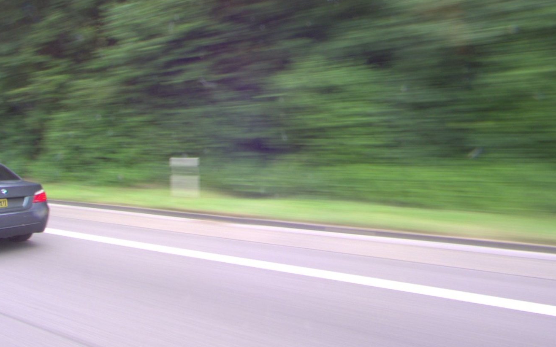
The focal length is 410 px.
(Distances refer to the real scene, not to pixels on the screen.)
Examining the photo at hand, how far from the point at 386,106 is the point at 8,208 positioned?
28.2 ft

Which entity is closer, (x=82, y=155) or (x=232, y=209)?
(x=232, y=209)

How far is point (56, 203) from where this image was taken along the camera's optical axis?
5.80 meters

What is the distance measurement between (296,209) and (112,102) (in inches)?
379

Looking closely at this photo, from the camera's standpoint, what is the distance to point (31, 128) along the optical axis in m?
18.8

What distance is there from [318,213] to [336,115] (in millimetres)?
3476

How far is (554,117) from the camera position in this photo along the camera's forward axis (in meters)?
9.24

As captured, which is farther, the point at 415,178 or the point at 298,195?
the point at 298,195

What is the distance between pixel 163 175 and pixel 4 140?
1100 cm

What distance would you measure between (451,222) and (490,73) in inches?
155

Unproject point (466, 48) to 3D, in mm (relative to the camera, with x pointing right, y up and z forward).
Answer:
(4552, 2924, 10258)

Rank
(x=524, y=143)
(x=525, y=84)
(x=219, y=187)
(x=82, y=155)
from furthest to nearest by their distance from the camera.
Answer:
1. (x=82, y=155)
2. (x=219, y=187)
3. (x=524, y=143)
4. (x=525, y=84)

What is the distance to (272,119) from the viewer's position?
14215 mm

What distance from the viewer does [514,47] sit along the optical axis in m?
9.26

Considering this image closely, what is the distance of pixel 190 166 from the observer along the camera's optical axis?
554 inches

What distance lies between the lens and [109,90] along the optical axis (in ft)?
48.9

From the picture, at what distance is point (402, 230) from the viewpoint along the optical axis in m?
7.91

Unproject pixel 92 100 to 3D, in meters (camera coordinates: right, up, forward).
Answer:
(-7.11, 2.67, 15.24)

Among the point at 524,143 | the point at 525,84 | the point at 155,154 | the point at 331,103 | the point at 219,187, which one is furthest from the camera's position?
the point at 155,154

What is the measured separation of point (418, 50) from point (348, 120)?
7.74 feet

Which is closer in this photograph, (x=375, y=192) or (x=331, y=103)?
(x=375, y=192)

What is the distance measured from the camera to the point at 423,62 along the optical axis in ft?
33.7

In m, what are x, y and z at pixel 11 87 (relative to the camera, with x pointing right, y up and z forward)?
(-12.09, 3.75, 17.82)
